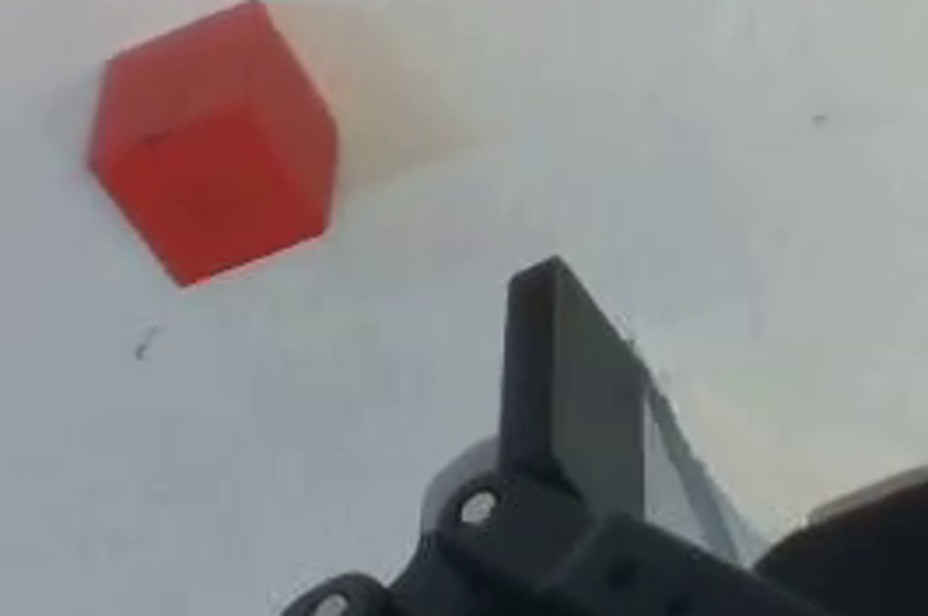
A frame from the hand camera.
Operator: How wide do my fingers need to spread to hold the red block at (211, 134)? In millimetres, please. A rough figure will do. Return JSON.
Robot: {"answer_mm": 67}
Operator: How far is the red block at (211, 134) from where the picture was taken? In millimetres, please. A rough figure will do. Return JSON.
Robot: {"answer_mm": 567}
